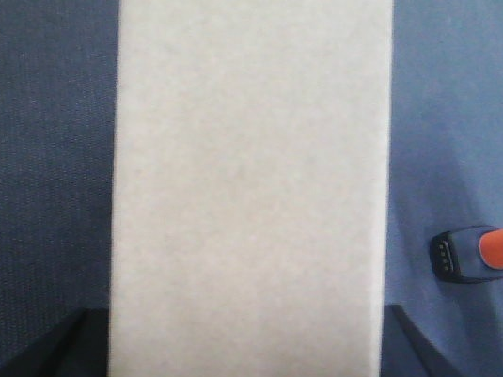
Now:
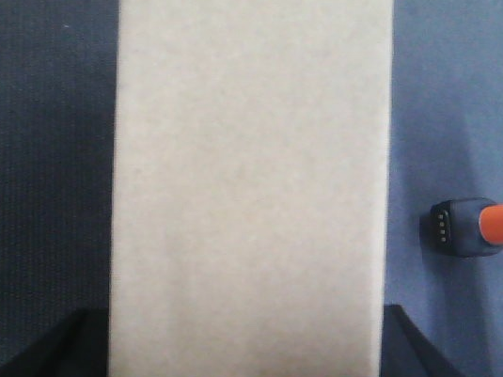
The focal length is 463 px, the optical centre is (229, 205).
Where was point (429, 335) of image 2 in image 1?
hidden
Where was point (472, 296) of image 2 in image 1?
[481, 322]
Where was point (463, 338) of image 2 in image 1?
[477, 366]
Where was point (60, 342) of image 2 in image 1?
on the gripper
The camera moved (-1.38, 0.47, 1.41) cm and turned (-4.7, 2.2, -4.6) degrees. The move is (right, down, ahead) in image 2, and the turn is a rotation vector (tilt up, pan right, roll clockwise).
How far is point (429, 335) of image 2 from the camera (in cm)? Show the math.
In image 1: hidden, so can't triangulate
Depth ~ 31.9 cm
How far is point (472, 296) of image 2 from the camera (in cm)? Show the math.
In image 1: (481, 322)
Lens distortion: small
Corrected for the turn = (481, 322) rotated by (4.7, -2.2, 4.6) degrees = (446, 299)
Parallax in x = 446 - 472 = -26 px
Pixels from centre = 446 - 229 = 217 px
Depth = (focal length * move right - pixels from centre * move ahead) / parallax = (463 * (-1.38) - 217 * 1.41) / (-26) = (-638.94 - 305.97) / (-26) = -944.91 / (-26) = 36.3 cm
